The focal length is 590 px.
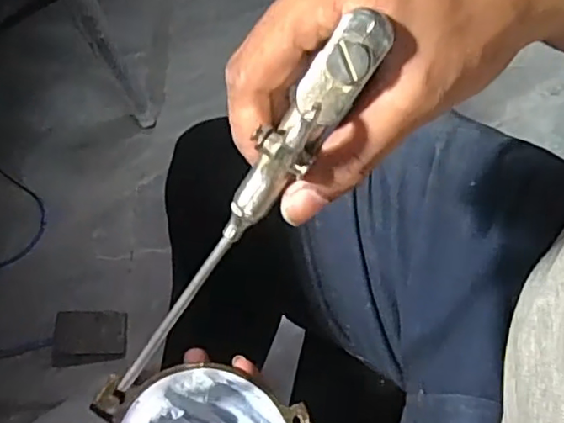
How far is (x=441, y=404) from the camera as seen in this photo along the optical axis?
34.1 cm

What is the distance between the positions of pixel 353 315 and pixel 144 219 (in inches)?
26.06

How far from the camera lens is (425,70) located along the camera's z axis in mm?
201

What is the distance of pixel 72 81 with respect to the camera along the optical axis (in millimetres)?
1146

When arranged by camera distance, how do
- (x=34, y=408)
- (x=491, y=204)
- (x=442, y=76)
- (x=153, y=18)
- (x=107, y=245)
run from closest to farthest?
1. (x=442, y=76)
2. (x=491, y=204)
3. (x=34, y=408)
4. (x=107, y=245)
5. (x=153, y=18)

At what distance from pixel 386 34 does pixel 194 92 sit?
1041mm

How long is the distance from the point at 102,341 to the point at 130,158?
0.345m

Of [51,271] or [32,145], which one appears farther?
[32,145]

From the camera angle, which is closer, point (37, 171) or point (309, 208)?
point (309, 208)

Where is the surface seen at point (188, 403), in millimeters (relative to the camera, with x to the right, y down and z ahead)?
(-49, 100, 307)

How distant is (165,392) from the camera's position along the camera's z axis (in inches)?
11.70

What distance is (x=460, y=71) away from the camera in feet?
0.675

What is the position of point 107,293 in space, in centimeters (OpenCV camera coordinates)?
(-28.5, 13.5, 95.8)

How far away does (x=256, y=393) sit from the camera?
0.323 metres

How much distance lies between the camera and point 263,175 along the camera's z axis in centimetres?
21.2

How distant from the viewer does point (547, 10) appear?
0.707 ft

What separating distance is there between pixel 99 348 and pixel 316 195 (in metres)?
0.769

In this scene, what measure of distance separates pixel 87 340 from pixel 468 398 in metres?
0.694

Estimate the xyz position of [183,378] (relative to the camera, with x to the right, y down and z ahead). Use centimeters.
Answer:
(-5.1, 8.7, 30.6)

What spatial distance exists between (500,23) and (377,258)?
228 millimetres

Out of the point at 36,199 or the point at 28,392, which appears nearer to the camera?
the point at 28,392

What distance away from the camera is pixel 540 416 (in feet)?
0.881

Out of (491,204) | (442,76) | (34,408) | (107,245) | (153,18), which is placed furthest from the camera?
(153,18)
